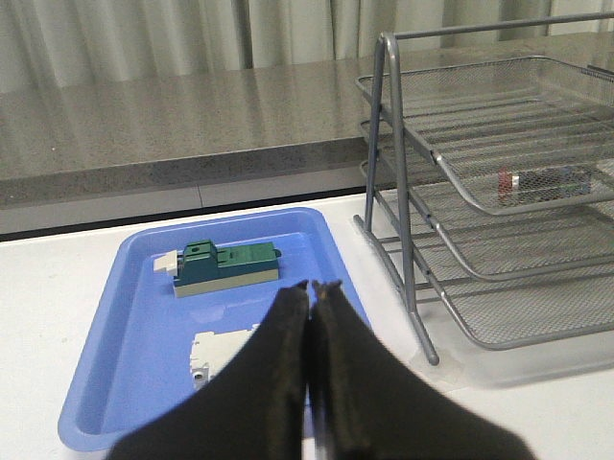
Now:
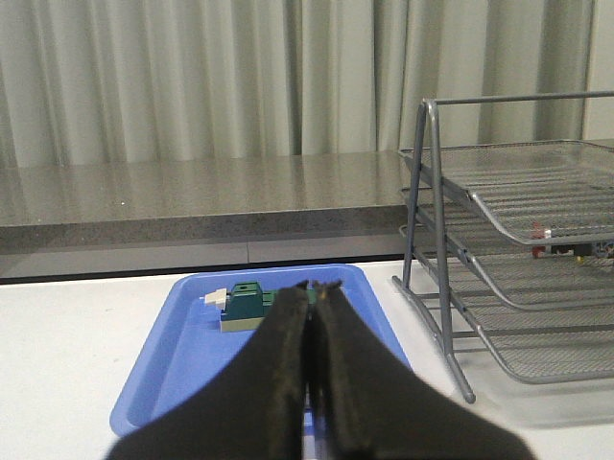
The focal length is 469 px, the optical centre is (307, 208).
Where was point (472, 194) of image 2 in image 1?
[437, 156]
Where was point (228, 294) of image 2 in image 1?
[180, 256]
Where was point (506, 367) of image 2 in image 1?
[470, 334]
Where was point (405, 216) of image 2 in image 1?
[365, 150]
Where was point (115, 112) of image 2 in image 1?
[33, 29]
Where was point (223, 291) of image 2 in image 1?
[173, 254]
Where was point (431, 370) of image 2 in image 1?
[393, 327]
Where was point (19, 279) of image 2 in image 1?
out of view
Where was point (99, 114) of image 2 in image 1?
[15, 32]
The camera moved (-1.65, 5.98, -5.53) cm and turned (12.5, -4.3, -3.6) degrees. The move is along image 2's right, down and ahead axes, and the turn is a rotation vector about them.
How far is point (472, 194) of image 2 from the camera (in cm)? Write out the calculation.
Match in image 1: (437, 156)
Lens distortion: small
Without the rotation = (437, 156) rotated by (-12.5, 4.3, 3.6) degrees = (476, 268)
Disparity in y = 268 - 194 = 74 px
Pixels from centre = 268 - 208 = 60 px
Depth = (focal length * move down - pixels from centre * move ahead) / disparity = (469 * 5.98 - 60 * (-5.53)) / 74 = (2804.62 - (-331.8)) / 74 = 3136.42 / 74 = 42.4 cm
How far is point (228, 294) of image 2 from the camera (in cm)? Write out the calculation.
Match in image 1: (180, 256)
Lens distortion: small
Without the rotation = (180, 256) rotated by (-12.5, 4.3, 3.6) degrees = (206, 354)
Disparity in y = 354 - 294 = 60 px
Pixels from centre = 354 - 208 = 146 px
Depth = (focal length * move down - pixels from centre * move ahead) / disparity = (469 * 5.98 - 146 * (-5.53)) / 60 = (2804.62 - (-807.38)) / 60 = 3612 / 60 = 60.2 cm
